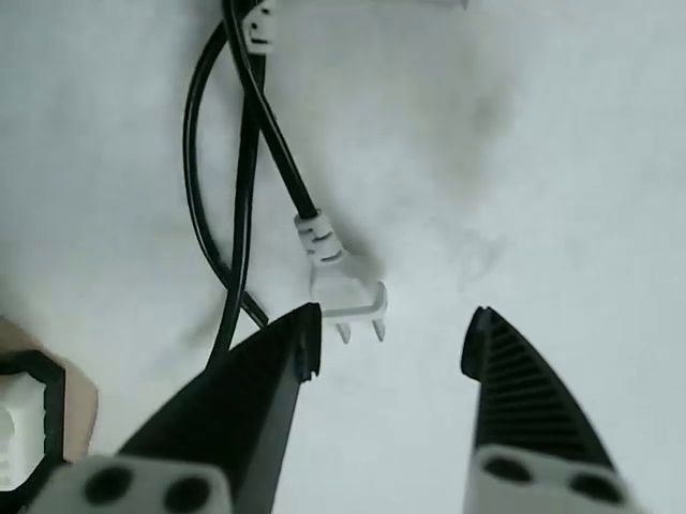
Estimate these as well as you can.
Prompt: depth from camera for the surface at (107,350)
A rough figure will do. Write numbers in words.
Response: one hundred seventy-eight millimetres

Prompt: depth from camera for the white two-prong plug at (345,295)
A rough figure will do. Write numbers in words.
Response: one hundred fifty-three millimetres

Prompt: depth from camera for the surface at (503,482)
A rough figure will do. Write numbers in words.
Response: seventy-three millimetres

Prompt: depth from camera for the surface at (264,240)
A rough figure will do. Write numbers in words.
Response: one hundred fifty-five millimetres

